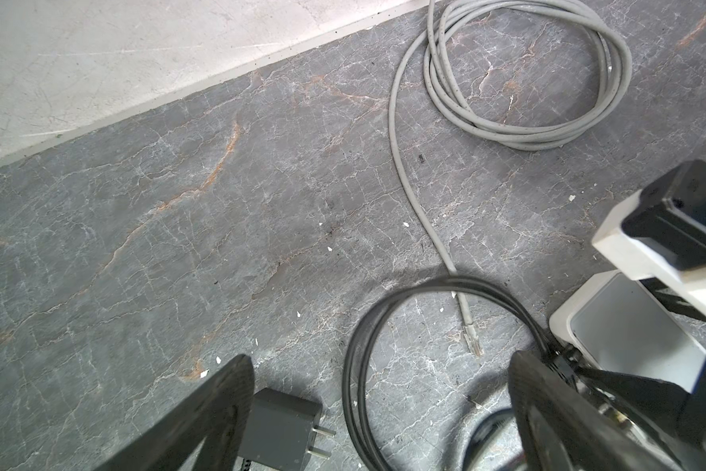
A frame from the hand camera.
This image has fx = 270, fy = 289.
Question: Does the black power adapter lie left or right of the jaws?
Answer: left

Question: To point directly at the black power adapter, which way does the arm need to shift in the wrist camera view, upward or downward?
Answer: down

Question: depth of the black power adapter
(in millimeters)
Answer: 185

